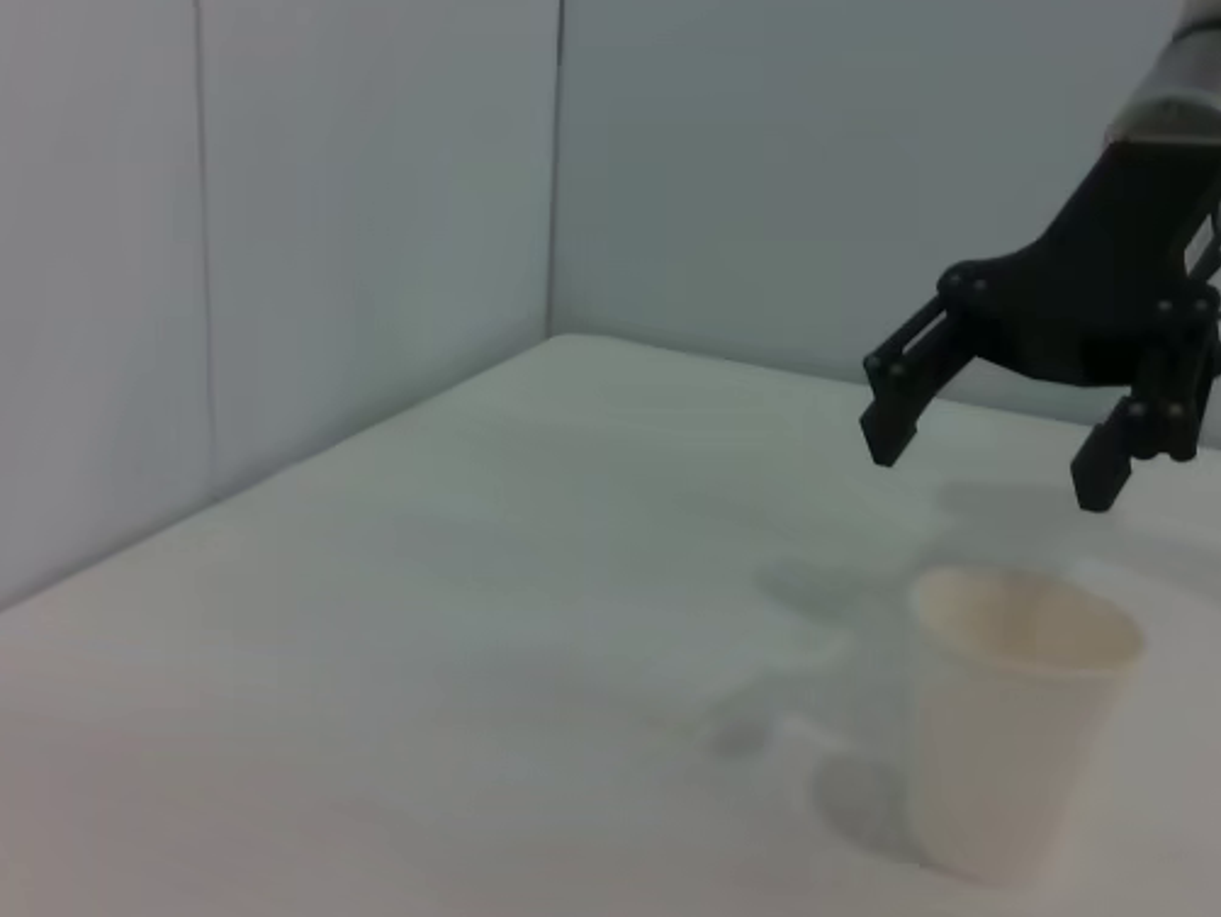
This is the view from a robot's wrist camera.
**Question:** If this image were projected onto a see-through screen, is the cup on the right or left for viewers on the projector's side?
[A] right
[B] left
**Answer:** [A] right

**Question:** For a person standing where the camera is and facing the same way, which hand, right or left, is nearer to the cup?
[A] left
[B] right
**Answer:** [B] right

